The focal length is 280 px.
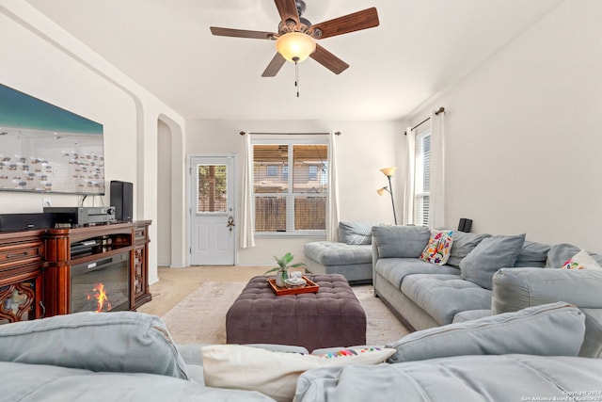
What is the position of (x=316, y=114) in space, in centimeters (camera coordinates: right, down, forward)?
(27, -150, 489)

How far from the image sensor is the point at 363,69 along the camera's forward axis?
3.22 m

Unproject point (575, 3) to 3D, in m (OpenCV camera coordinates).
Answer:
(1.99, -1.44, 2.05)

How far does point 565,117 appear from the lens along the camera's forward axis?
2141mm

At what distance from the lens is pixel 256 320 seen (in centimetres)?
195

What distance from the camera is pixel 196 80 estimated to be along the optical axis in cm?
352

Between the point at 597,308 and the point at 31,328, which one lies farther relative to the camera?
the point at 597,308

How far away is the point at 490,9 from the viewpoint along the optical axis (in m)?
2.21

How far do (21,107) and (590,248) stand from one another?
4.29 m

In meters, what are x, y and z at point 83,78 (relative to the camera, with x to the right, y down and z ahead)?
(-2.21, -1.24, 2.86)

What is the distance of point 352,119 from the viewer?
517 centimetres

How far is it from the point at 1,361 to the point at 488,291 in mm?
2492

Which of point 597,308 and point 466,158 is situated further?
point 466,158

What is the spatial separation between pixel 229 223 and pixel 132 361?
15.5 ft

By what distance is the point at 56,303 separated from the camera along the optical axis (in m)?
2.09

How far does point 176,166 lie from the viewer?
16.7 ft

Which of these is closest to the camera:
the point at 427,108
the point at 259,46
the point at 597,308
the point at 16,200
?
the point at 597,308

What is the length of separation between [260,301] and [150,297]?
195 centimetres

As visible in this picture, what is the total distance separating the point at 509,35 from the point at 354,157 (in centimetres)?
295

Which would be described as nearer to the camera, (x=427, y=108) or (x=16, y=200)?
(x=16, y=200)

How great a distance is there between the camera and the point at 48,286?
6.86 ft

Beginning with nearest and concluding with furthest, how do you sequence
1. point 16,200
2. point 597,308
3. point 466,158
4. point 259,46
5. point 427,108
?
point 597,308 < point 16,200 < point 259,46 < point 466,158 < point 427,108

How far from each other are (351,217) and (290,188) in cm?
126
